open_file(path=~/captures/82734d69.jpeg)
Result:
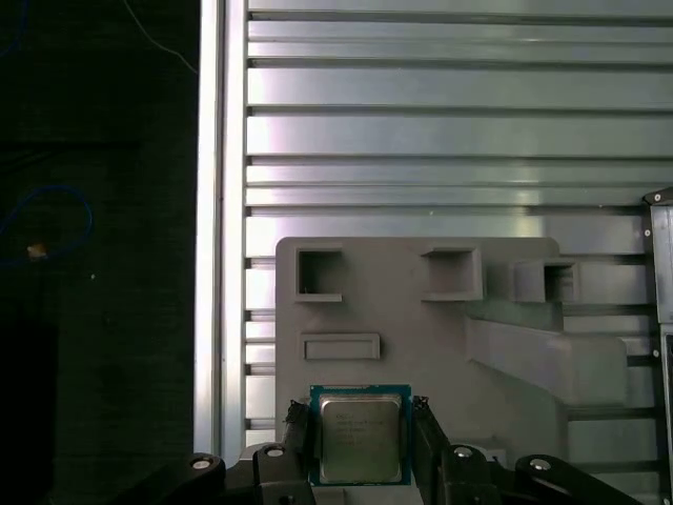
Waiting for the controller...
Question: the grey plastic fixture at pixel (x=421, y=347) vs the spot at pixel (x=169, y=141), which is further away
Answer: The spot at pixel (x=169, y=141)

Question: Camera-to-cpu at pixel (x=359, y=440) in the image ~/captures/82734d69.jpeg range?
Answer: Roughly 143 millimeters

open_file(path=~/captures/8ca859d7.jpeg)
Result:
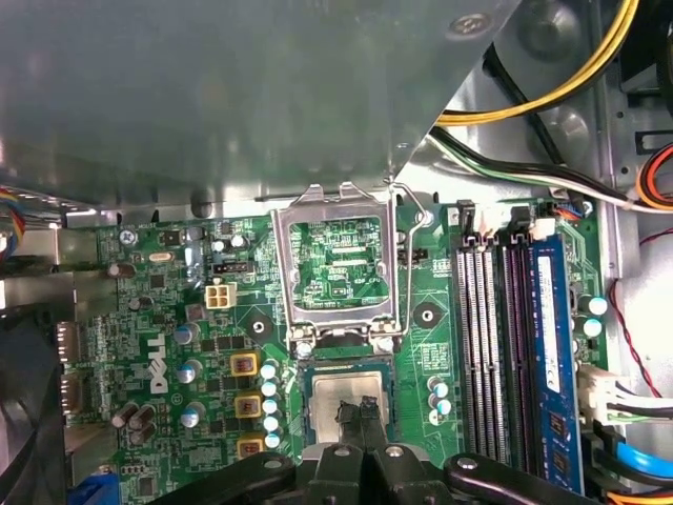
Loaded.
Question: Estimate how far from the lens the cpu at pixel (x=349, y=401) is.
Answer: Roughly 177 millimeters

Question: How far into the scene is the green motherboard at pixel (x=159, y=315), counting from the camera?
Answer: Roughly 185 millimeters

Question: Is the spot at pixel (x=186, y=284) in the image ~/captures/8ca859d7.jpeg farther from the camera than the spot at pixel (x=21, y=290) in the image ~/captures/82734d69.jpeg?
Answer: Nope

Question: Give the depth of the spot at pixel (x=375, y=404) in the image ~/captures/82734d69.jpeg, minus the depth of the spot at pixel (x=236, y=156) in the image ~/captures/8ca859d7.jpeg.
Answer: 24 millimeters

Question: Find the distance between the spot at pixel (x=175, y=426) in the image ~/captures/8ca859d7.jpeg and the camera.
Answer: Roughly 185 millimeters

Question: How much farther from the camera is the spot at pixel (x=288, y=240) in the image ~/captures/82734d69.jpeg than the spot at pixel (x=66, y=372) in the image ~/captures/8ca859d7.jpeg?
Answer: 131 millimeters

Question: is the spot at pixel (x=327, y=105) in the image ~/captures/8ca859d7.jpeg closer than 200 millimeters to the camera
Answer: Yep

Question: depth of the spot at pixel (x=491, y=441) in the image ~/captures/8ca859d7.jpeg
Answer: Roughly 183 millimeters

